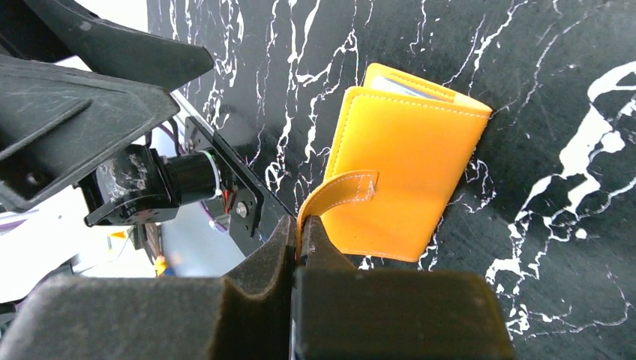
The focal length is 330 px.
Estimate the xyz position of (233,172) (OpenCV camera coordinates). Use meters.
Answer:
(-0.103, -0.013, 0.395)

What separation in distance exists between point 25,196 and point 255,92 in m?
0.216

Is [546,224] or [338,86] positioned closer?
[546,224]

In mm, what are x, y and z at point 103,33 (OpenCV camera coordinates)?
(-141, -98, 210)

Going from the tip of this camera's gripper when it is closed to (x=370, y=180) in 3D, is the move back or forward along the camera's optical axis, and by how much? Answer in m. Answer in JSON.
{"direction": "forward", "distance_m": 0.019}

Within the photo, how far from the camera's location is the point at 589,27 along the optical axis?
131mm

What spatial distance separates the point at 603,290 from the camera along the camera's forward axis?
0.148 m

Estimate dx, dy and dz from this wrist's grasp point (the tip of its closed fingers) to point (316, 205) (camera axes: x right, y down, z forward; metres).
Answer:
(0.007, -0.008, 0.002)

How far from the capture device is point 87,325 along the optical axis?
0.030m

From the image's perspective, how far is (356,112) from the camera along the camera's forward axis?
0.148 metres

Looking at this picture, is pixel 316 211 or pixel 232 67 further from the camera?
pixel 232 67

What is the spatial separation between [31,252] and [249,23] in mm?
334

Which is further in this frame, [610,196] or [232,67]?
[232,67]

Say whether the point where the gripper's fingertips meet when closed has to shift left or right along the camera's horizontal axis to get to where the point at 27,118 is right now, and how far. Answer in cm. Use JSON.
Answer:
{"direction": "left", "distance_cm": 12.1}

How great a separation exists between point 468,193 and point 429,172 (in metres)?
0.035

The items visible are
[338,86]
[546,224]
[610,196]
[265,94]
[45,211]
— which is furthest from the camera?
[45,211]

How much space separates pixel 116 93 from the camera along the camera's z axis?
14.4cm

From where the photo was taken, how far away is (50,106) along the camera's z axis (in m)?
0.142

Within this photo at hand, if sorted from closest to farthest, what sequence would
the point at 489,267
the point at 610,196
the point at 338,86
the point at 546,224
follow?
1. the point at 610,196
2. the point at 546,224
3. the point at 489,267
4. the point at 338,86

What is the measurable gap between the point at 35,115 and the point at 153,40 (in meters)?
0.101

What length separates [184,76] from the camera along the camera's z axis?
232 millimetres

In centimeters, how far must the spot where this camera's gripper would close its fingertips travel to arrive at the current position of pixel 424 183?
7.1

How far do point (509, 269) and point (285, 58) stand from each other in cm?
22.9

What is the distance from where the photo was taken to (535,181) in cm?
15.9

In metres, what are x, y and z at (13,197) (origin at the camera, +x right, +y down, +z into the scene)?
(-0.136, 0.006, 0.143)

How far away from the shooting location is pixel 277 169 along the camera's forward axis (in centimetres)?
33.0

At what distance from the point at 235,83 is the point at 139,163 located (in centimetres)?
13.3
